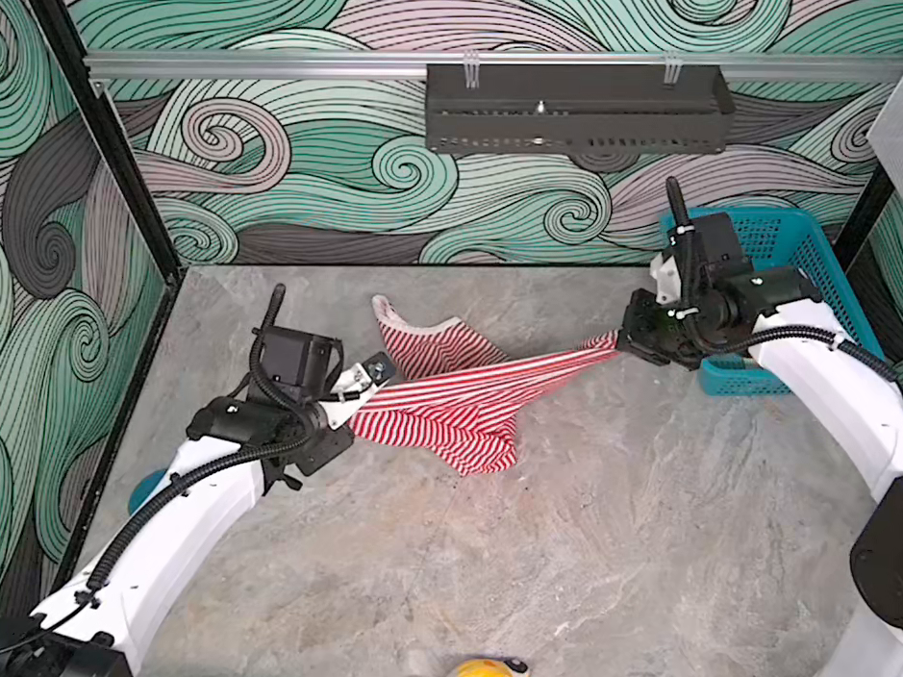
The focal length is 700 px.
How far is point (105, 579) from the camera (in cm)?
44.9
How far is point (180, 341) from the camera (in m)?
1.133
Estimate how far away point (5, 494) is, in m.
0.845
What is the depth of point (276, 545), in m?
0.913
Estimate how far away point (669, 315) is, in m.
0.753
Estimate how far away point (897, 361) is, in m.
1.109
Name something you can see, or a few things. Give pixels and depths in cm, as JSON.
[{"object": "black perforated metal shelf", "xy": [671, 106], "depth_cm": 97.0}]
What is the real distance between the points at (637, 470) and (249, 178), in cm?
75.0
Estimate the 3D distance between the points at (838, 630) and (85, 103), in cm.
121.8
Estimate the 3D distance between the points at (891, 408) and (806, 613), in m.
0.455
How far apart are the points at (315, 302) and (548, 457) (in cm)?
47.8
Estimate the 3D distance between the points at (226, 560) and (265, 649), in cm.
13.0
